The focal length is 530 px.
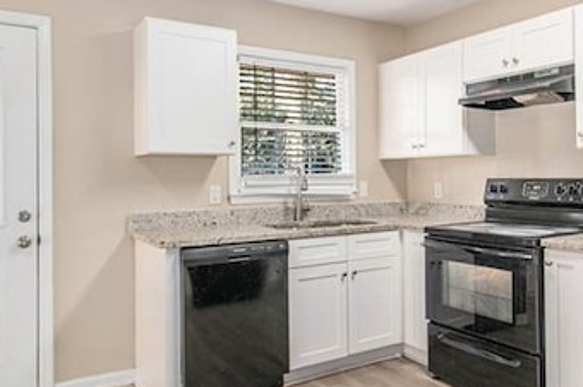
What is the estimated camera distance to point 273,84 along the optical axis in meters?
3.94

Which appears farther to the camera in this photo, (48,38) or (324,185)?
(324,185)

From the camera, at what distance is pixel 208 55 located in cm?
328

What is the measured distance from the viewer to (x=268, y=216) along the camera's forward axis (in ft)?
12.5

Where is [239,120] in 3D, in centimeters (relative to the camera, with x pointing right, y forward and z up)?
(-35, 364, 50)

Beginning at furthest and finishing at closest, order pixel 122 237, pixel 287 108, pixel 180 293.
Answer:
pixel 287 108 > pixel 122 237 > pixel 180 293

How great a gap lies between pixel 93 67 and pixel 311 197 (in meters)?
1.74

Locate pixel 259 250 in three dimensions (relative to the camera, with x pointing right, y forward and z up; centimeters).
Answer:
(-17, 303, -33)

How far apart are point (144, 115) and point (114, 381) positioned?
5.33ft

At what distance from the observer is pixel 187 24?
323cm

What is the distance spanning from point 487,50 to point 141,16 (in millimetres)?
2212

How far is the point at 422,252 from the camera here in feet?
11.3

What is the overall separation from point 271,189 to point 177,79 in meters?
1.07

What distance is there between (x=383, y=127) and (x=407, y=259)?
1.23 meters

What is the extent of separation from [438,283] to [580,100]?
4.38 feet

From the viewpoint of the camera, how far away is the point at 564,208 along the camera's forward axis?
312 centimetres

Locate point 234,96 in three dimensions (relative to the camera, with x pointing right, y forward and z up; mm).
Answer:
(-358, 3405, 620)

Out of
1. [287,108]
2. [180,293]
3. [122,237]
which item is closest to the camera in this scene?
[180,293]

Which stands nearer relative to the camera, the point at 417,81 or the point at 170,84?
the point at 170,84

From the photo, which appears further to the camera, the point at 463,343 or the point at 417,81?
the point at 417,81

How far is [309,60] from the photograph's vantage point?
4015 millimetres

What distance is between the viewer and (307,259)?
128 inches

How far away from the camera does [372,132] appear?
4.34 m
